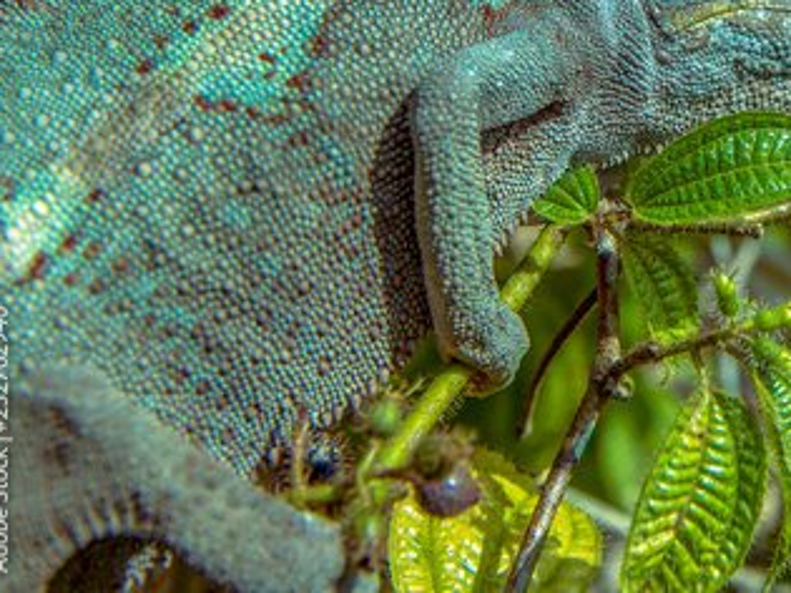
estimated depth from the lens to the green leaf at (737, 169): 29 centimetres
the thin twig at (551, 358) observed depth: 32 centimetres
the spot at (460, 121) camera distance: 28 centimetres
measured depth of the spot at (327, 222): 29 centimetres
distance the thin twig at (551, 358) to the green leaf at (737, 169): 5 centimetres
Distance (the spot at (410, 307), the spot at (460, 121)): 3 centimetres
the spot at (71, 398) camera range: 27 centimetres
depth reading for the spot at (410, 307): 30 centimetres
